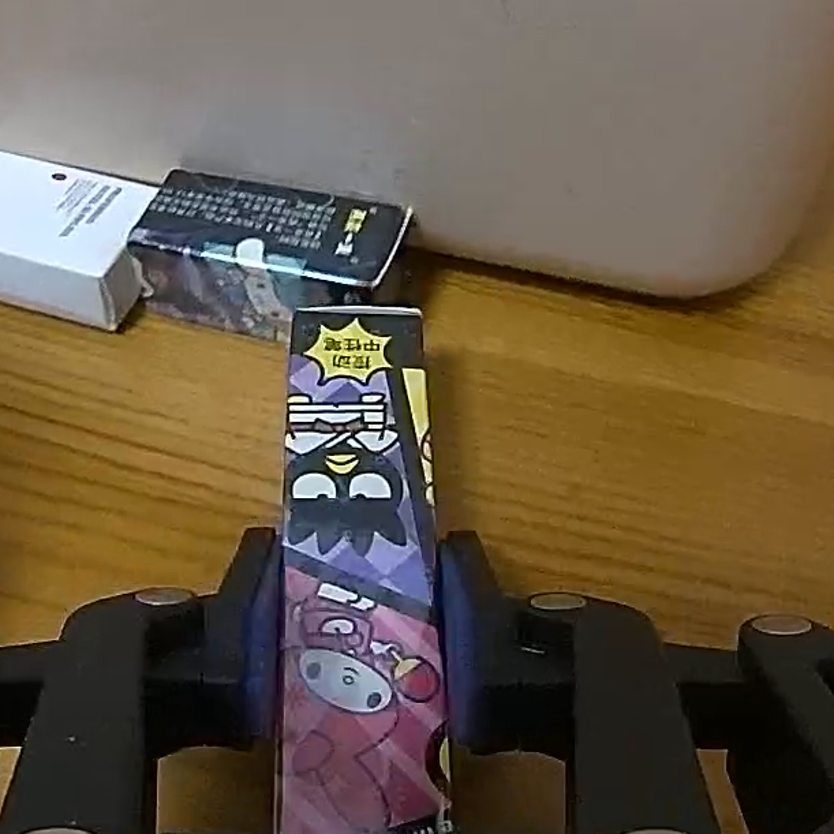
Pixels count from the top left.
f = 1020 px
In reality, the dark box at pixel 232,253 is 0.030 m wide.
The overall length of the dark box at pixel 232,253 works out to 0.053 m.
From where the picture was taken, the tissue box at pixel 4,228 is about 0.210 m away.
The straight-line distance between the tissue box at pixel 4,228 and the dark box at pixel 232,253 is 0.055 m.
